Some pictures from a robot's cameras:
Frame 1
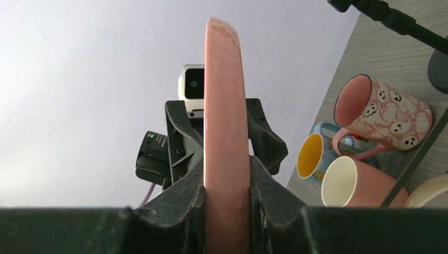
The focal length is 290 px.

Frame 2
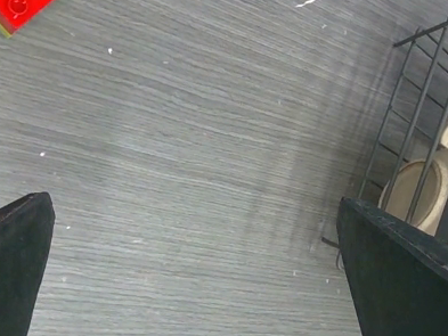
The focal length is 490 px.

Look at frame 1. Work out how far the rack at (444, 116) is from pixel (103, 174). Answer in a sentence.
The distance of the rack at (444, 116) from pixel (103, 174) is about 79.3 cm.
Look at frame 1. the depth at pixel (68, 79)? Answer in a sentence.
Pixel (68, 79) sits 76.8 cm from the camera.
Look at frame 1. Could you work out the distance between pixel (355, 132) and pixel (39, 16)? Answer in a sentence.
The straight-line distance between pixel (355, 132) and pixel (39, 16) is 78.8 cm.
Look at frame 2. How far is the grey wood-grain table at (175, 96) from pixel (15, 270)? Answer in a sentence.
Measured in 3D, the distance from the grey wood-grain table at (175, 96) to pixel (15, 270) is 21.0 cm.
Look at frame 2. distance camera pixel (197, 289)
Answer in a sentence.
Pixel (197, 289) sits 33.6 cm from the camera.
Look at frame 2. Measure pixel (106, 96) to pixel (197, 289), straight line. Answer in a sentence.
Pixel (197, 289) lies at a distance from pixel (106, 96) of about 14.3 cm.
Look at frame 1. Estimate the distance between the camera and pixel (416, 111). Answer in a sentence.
The image puts pixel (416, 111) at a depth of 40.5 cm.
